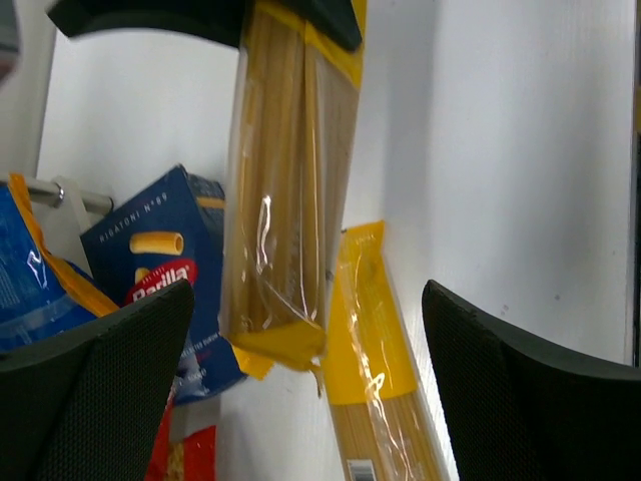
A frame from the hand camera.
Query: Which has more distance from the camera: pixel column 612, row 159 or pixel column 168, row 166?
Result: Pixel column 168, row 166.
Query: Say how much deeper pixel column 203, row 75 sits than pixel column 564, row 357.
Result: Roughly 38.2 cm.
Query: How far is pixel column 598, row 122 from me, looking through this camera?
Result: Roughly 30.9 cm.
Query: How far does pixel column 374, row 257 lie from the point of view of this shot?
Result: Roughly 34.8 cm.
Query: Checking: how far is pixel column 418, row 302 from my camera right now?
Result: Roughly 34.7 cm.
